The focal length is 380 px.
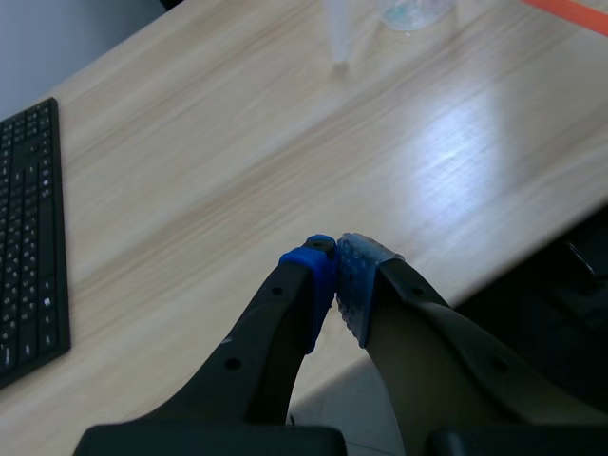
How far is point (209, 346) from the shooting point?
27.4cm

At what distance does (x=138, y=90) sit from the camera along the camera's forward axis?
486mm

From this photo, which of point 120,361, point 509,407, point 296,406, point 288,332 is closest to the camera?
point 509,407

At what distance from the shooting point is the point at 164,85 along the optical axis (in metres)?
0.470

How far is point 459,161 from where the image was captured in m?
0.279

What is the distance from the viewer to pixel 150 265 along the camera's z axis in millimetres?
331

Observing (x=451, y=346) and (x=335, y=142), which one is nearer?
(x=451, y=346)

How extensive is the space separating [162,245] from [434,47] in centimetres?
31.1

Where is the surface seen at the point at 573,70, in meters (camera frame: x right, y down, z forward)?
(0.205, -0.127, 0.283)

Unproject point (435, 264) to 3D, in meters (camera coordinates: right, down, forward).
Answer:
(0.086, 0.019, 0.248)

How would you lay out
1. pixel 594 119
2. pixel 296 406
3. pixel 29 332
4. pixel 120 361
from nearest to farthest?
1. pixel 296 406
2. pixel 594 119
3. pixel 120 361
4. pixel 29 332

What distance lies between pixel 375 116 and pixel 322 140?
51 mm

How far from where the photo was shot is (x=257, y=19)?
47.2cm

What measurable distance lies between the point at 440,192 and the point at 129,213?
0.968 ft

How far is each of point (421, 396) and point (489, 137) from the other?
251mm

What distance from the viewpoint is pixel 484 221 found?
0.251 m

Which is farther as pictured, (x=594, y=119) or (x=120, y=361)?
(x=120, y=361)

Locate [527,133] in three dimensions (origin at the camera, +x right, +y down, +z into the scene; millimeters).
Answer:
(162, -75, 271)

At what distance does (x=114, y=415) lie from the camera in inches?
10.72

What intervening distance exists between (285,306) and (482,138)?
0.256 metres

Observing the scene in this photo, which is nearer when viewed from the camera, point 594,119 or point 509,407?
point 509,407

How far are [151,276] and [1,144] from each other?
37.0 centimetres

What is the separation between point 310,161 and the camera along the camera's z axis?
32.8 centimetres
